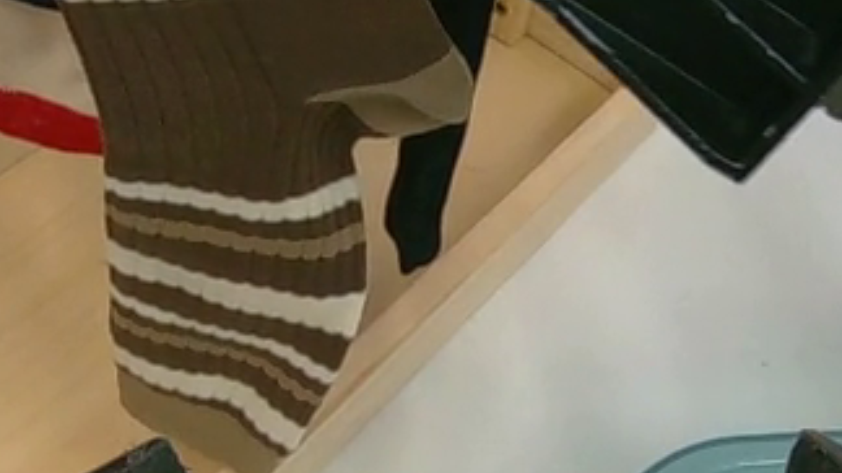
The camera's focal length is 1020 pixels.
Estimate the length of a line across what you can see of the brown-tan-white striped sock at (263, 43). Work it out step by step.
Physical size ≈ 7.4 cm
Edge pixels: (95, 89), (424, 0)
Size in pixels = √((424 − 95)² + (89 − 0)²) = 341 px
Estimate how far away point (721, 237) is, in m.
0.559
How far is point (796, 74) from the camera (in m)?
0.182
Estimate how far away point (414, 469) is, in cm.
46.0
